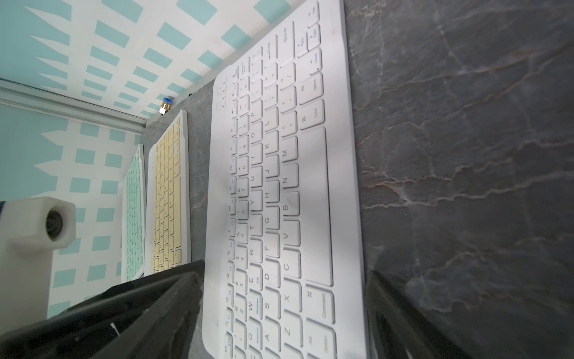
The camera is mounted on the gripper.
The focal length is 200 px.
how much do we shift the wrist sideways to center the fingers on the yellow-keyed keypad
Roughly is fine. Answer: About 16 centimetres to the left.
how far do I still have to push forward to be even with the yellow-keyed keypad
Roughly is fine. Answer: Roughly 13 centimetres ahead of the tips.
